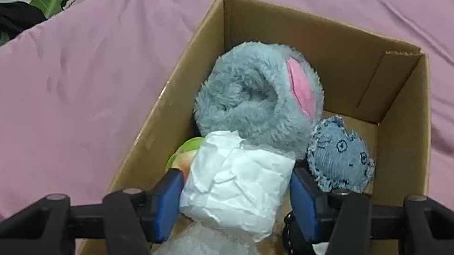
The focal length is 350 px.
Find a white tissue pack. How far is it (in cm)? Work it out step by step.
Pixel: (235, 185)
Endpoints: (190, 167), (282, 199)
Apparent size = sqrt((282 - 190)^2 + (199 - 167)^2) = 97 px
True size: about 3.9 cm
Distance from the camera = focal length * true size / apparent size = 350 * 3.9 / 97 = 14.1 cm
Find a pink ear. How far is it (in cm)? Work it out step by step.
Pixel: (301, 86)
Endpoints: (290, 57), (313, 120)
Apparent size = sqrt((313 - 290)^2 + (120 - 57)^2) = 67 px
True size: about 4.3 cm
Distance from the camera = focal length * true size / apparent size = 350 * 4.3 / 67 = 22.5 cm
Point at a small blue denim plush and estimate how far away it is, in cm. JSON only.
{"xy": [339, 160], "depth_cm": 22.4}
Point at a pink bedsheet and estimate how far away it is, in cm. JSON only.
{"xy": [48, 115], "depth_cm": 26.5}
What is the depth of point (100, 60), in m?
0.30
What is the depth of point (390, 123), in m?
0.24
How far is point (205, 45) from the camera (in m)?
0.23
